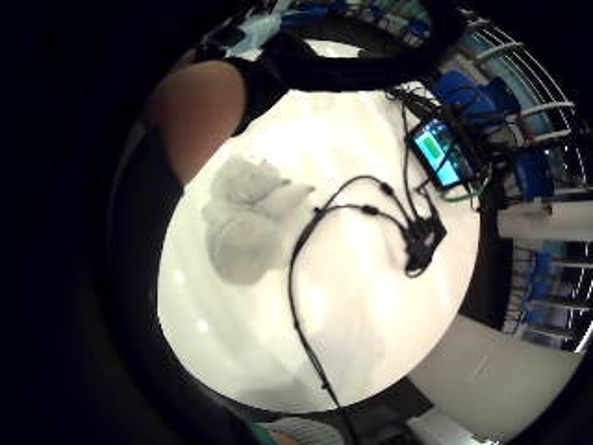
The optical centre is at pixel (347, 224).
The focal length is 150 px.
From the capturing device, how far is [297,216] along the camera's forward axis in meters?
0.197

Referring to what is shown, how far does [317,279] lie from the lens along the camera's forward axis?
0.196m

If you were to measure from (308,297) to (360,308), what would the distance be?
8.0 cm

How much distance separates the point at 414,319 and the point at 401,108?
1.488ft

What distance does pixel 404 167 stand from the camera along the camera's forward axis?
0.252 meters

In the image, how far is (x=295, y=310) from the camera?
18.3cm

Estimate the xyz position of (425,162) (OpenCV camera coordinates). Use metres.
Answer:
(0.149, -0.119, 0.252)

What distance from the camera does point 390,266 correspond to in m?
0.226

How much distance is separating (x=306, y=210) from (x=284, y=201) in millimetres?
33

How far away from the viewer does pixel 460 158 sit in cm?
18.6

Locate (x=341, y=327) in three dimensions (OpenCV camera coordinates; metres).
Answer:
(-0.009, 0.157, 0.197)

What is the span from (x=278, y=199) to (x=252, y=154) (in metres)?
0.090

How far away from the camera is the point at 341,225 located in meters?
0.211

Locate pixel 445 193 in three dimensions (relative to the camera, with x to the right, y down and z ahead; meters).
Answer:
(0.205, -0.064, 0.271)

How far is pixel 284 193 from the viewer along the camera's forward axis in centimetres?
18.5

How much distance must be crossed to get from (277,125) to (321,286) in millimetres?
260

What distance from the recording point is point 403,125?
265 millimetres

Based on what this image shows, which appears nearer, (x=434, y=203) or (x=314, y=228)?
(x=314, y=228)

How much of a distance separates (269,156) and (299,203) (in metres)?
0.088
